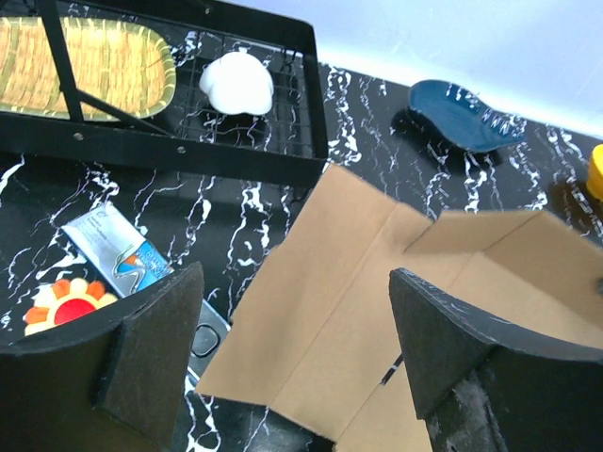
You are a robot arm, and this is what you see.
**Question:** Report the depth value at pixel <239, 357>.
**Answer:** Roughly 26 cm.

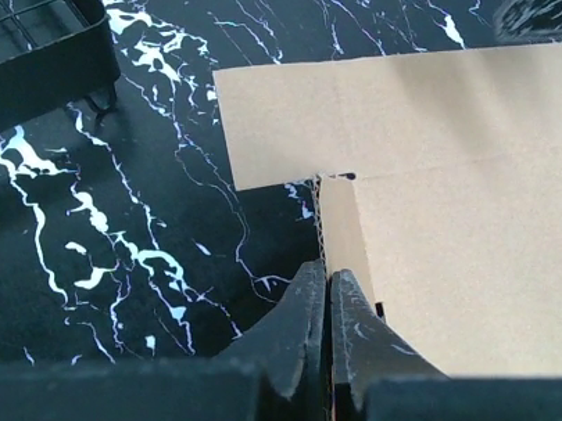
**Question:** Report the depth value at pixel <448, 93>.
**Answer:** Roughly 28 cm.

